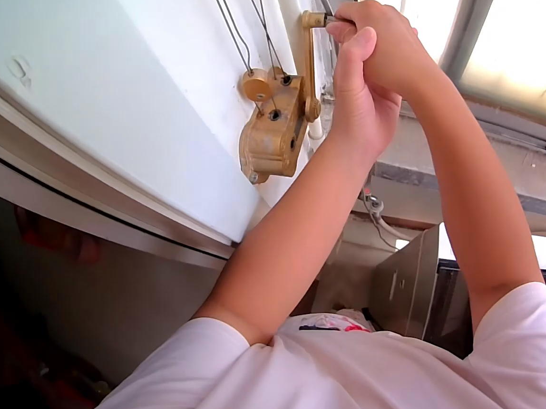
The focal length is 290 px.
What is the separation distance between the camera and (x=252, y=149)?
0.278 m

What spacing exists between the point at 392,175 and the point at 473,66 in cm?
29.2

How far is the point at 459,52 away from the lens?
36.7 centimetres

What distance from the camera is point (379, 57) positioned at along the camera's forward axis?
0.199 metres

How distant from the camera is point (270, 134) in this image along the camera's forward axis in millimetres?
273

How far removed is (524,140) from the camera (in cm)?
46.6

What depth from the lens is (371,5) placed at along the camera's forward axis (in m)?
0.192

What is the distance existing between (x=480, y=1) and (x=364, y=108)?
300 millimetres

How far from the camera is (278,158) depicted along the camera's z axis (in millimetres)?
278

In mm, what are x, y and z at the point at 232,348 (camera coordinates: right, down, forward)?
(-38, 127, 234)

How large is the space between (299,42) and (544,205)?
66.6cm

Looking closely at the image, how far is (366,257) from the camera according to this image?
1.328 metres

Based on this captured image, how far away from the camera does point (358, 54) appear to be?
198 millimetres

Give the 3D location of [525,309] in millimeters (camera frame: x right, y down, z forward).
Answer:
(204, 94, 163)

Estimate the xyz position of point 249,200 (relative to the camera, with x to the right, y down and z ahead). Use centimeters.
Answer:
(-2.4, -0.4, 29.6)
